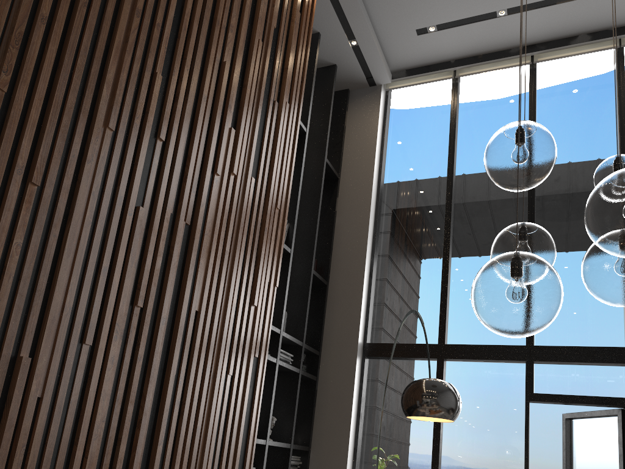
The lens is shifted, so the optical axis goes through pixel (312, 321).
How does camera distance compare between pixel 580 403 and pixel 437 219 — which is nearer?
pixel 580 403

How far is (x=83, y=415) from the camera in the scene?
2.72 m

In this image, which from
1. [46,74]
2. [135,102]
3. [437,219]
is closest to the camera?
[46,74]

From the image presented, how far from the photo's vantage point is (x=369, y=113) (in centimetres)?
653

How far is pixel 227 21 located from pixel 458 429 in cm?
417

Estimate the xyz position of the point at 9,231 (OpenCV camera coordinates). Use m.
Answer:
(-1.35, -0.40, 2.38)

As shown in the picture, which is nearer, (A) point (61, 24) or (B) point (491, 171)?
(B) point (491, 171)

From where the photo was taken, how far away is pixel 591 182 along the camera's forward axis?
18.1 ft

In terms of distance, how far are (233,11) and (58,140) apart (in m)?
2.11

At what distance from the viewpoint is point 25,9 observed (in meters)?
2.42

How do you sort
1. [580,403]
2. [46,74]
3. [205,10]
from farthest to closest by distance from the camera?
[580,403] → [205,10] → [46,74]

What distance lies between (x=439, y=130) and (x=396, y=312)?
90.6 inches

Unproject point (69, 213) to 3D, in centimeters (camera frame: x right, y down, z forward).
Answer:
(-121, -54, 267)

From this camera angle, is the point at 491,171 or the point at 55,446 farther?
the point at 55,446

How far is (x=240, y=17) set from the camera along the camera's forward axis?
4.13 meters

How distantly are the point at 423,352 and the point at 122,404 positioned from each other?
3.45 metres

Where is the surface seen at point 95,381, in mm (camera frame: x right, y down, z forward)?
(-1131, 315, 2786)

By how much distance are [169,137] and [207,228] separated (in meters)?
0.64

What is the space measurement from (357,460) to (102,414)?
3.37 meters

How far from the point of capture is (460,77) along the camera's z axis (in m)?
6.47

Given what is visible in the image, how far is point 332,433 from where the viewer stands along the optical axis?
221 inches

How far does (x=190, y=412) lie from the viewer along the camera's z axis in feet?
11.6

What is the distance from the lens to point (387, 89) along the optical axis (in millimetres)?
6670
